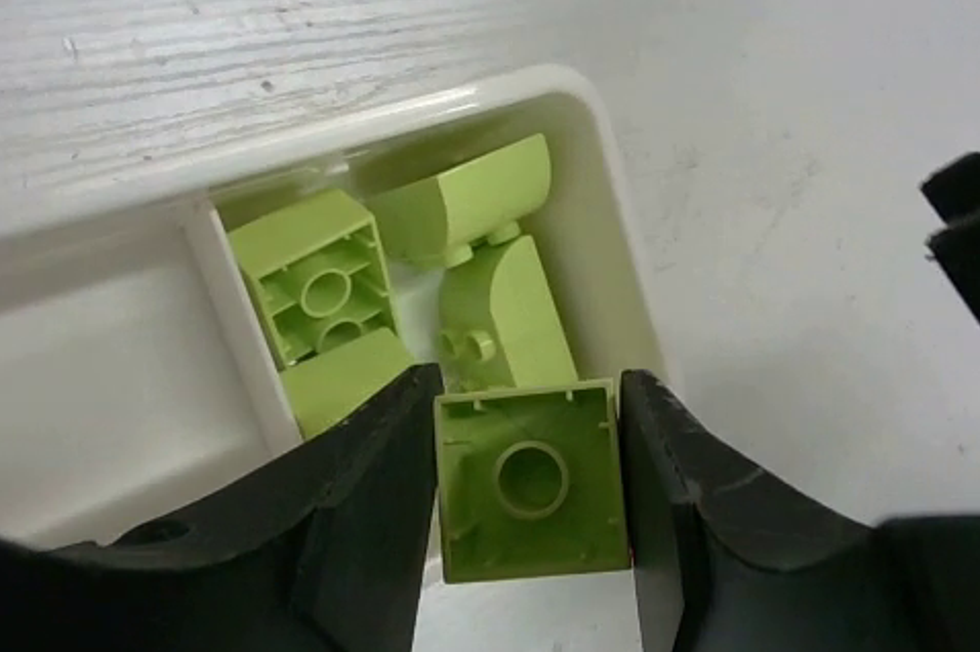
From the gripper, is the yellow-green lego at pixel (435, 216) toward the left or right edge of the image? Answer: left
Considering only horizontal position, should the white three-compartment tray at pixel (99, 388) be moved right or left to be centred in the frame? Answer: right
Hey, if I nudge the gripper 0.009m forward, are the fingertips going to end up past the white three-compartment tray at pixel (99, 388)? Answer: no
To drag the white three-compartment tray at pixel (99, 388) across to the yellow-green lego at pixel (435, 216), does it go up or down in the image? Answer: up
